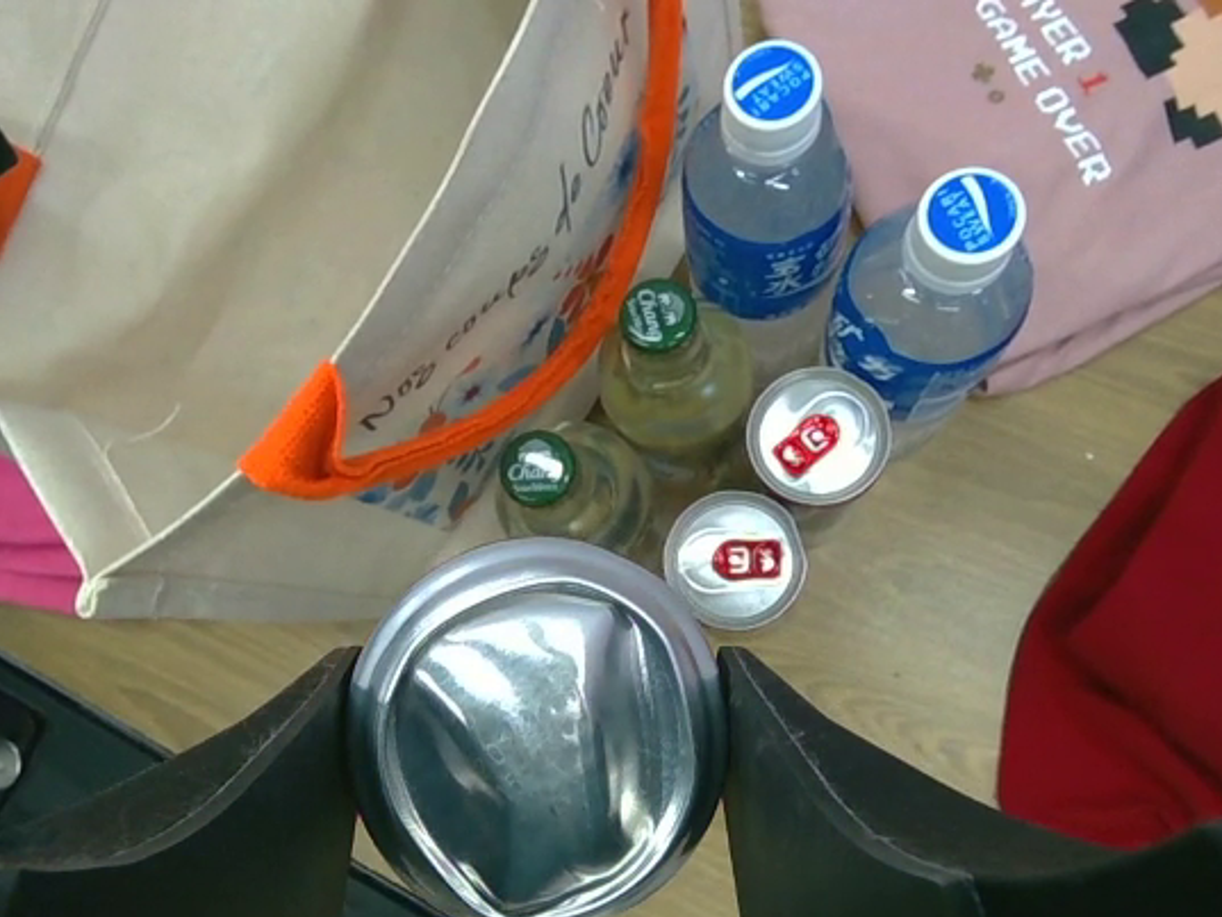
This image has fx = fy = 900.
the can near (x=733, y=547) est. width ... 5.1 centimeters
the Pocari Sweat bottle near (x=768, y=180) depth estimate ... 29.1 centimeters
